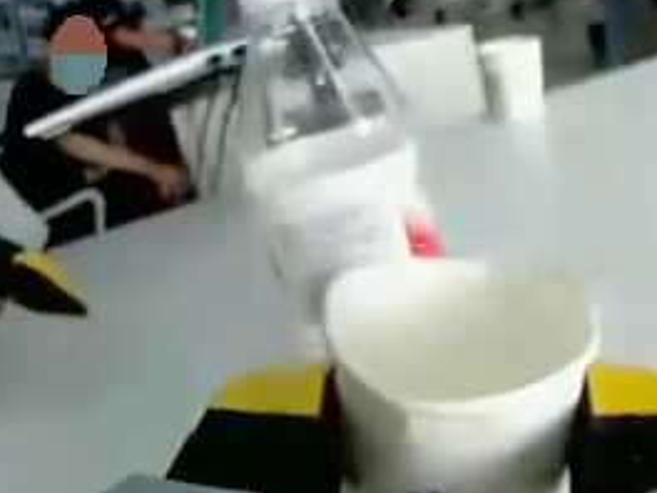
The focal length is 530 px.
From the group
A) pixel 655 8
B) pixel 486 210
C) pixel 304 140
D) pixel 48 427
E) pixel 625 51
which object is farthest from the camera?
pixel 625 51

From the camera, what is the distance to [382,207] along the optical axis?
0.146 meters

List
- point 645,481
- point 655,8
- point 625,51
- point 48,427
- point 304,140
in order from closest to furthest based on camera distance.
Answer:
point 645,481, point 304,140, point 48,427, point 655,8, point 625,51

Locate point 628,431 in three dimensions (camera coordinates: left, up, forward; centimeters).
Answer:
(-4.8, -3.4, 7.5)

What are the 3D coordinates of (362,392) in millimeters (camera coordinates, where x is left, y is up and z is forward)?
(-5, -23, 82)

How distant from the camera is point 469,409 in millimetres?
75

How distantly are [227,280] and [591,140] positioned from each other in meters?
0.322

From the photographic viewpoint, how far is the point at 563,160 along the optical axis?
0.390 metres

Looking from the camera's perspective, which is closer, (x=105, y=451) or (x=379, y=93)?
(x=379, y=93)

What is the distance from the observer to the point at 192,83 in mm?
467

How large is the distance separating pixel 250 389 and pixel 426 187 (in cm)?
35.2

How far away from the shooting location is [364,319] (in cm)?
9.7

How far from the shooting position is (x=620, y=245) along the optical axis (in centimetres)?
25.8

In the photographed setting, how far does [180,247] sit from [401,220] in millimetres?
349

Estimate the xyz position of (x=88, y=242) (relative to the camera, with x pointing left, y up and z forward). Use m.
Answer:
(0.276, -0.008, 0.562)

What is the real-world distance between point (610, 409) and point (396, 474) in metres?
0.039

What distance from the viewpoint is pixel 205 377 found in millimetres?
272

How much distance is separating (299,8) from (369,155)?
0.046 metres

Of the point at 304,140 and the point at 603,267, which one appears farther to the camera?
the point at 603,267

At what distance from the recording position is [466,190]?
39.8 centimetres

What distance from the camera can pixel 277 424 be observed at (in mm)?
89

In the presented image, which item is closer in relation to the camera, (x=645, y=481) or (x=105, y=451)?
(x=645, y=481)

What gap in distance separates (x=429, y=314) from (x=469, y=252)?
0.226 meters
